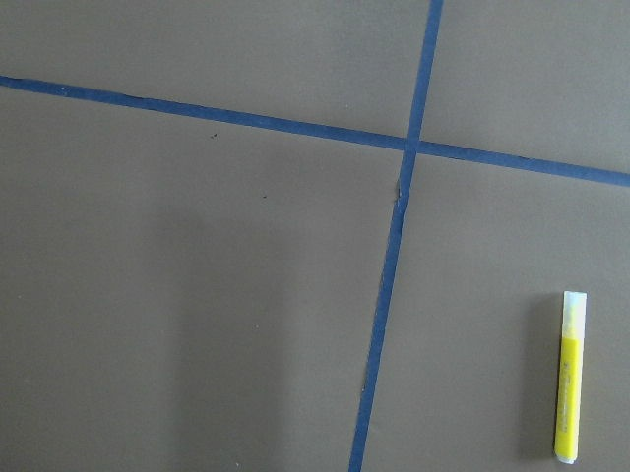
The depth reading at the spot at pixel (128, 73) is 37.5 cm.
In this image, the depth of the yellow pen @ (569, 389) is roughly 35.7 cm.
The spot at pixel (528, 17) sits 36.2 cm from the camera.
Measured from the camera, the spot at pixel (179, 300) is 37.4 cm away.
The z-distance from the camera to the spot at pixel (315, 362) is 36.9 cm.
